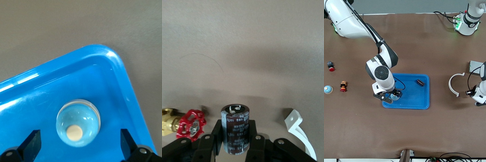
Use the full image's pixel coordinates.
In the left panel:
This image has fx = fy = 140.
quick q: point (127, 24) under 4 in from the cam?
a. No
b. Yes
a. No
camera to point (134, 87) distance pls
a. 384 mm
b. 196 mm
b. 196 mm
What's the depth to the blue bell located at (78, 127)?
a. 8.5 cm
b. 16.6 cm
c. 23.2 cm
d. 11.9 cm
b. 16.6 cm
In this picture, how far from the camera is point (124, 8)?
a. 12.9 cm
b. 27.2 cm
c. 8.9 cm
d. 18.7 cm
d. 18.7 cm
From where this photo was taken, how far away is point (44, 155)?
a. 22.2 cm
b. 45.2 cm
a. 22.2 cm
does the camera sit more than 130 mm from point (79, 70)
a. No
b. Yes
b. Yes
